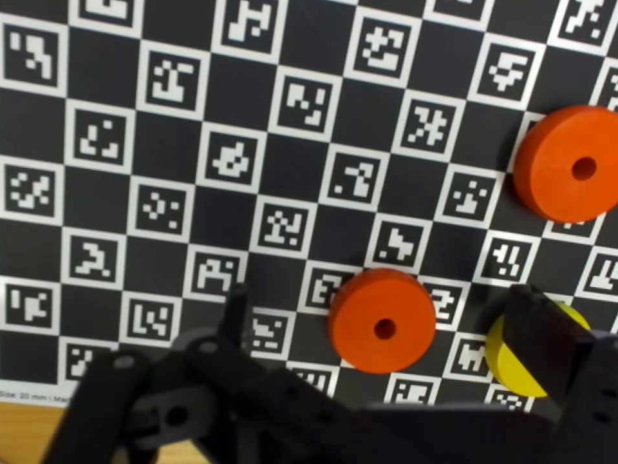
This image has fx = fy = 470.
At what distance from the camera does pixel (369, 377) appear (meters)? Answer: 0.179
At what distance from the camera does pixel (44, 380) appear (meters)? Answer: 0.165
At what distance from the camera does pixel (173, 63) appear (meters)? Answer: 0.138
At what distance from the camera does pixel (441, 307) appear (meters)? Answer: 0.173
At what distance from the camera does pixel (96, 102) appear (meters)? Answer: 0.139
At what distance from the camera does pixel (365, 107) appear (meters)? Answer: 0.148
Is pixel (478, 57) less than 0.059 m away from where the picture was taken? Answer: No.
